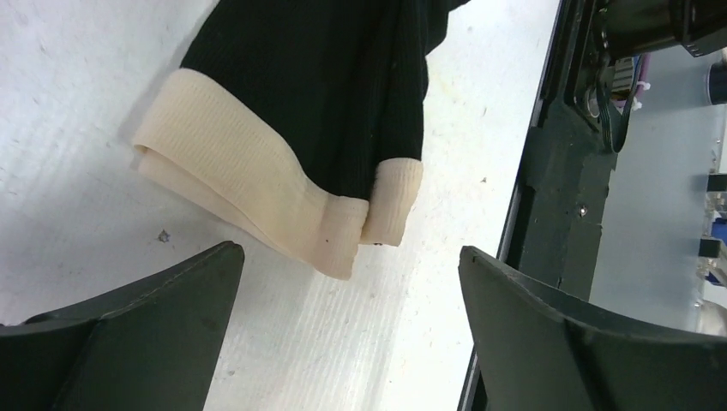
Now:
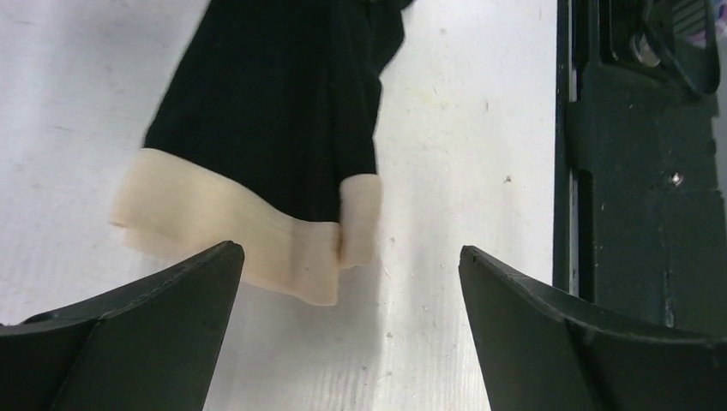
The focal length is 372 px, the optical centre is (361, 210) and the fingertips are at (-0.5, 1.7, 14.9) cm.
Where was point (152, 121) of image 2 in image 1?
[194, 34]
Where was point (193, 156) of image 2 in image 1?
[242, 95]
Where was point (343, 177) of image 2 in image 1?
[385, 157]
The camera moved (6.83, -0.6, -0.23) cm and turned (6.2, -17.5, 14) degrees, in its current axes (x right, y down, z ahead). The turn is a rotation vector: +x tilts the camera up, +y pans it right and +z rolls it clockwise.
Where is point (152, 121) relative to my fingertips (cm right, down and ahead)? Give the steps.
Match in image 1: (194, 34)
Lens distortion: small
Without the rotation = (194, 34) rotated by (-6.2, 17.5, -14) degrees = (293, 121)
Disparity in x = 293 - 152 = 141 px
Pixels from centre = 293 - 361 = -68 px
Depth = (focal length · move right - pixels from centre · move ahead) / disparity = (372 · 6.83 - (-68) · (-0.23)) / 141 = (2540.76 - 15.64) / 141 = 2525.12 / 141 = 17.9 cm
Right of the camera = (x - centre x) · depth / focal length = (152 - 361) · 17.9 / 372 = -10.1 cm
Down from the camera = (y - centre y) · depth / focal length = (121 - 210) · 17.9 / 372 = -4.3 cm
From the fingertips = (right, down, depth) - fingertips = (-10.1, -4.3, 17.9) - (-0.5, 1.7, 14.9) = (-9.6, -6.0, 3.0) cm
Would closing now pinch that exact spot? no
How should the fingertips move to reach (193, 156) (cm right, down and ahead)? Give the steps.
Match in image 1: (242, 95)
Lens distortion: small
Without the rotation = (242, 95) rotated by (-6.2, 17.5, -14) degrees = (342, 159)
Disparity in x = 342 - 193 = 149 px
Pixels from centre = 342 - 361 = -19 px
Depth = (focal length · move right - pixels from centre · move ahead) / disparity = (372 · 6.83 - (-19) · (-0.23)) / 149 = (2540.76 - 4.37) / 149 = 2536.39 / 149 = 17.0 cm
Right of the camera = (x - centre x) · depth / focal length = (193 - 361) · 17.0 / 372 = -7.7 cm
Down from the camera = (y - centre y) · depth / focal length = (156 - 210) · 17.0 / 372 = -2.5 cm
From the fingertips = (right, down, depth) - fingertips = (-7.7, -2.5, 17.0) - (-0.5, 1.7, 14.9) = (-7.2, -4.2, 2.1) cm
Would closing now pinch that exact spot? no
